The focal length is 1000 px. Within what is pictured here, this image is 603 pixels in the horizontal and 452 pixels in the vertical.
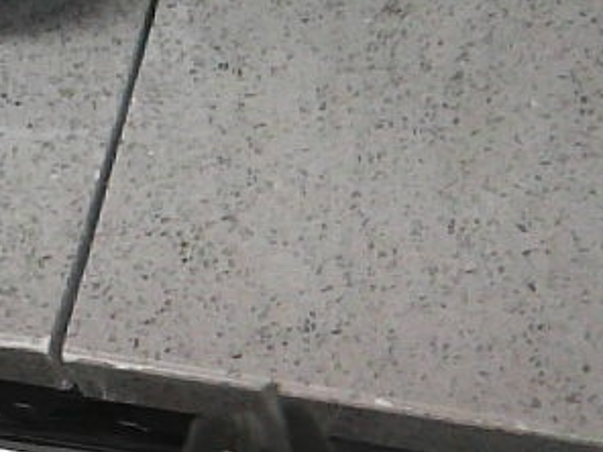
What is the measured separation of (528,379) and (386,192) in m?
0.072

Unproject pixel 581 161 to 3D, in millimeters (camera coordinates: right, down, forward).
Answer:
(89, -21, 327)

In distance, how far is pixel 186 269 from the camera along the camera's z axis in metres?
0.309

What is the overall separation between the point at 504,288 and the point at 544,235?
0.074ft

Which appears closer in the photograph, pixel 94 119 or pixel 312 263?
pixel 312 263

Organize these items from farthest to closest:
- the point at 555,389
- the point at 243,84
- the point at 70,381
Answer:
the point at 243,84
the point at 70,381
the point at 555,389

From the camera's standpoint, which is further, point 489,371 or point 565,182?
point 565,182

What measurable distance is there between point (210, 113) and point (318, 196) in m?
0.048

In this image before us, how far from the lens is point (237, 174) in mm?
324

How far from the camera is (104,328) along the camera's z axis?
29.9cm

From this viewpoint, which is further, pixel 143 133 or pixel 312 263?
pixel 143 133

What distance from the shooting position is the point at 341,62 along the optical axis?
13.57 inches

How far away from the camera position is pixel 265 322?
30.1 cm

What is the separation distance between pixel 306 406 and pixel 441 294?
53mm

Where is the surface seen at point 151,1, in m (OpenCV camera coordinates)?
(-0.054, -0.081, 0.357)

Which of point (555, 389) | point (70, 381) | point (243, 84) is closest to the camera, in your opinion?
point (555, 389)

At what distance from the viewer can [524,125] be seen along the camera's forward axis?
1.094ft

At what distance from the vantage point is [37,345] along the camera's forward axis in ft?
0.972

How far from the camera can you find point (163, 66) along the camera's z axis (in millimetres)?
343

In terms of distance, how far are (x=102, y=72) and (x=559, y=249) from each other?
162 mm

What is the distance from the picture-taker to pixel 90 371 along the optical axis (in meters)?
0.300

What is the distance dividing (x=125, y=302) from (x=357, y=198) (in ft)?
0.263

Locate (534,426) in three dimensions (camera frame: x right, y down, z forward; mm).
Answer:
(65, 56, 287)
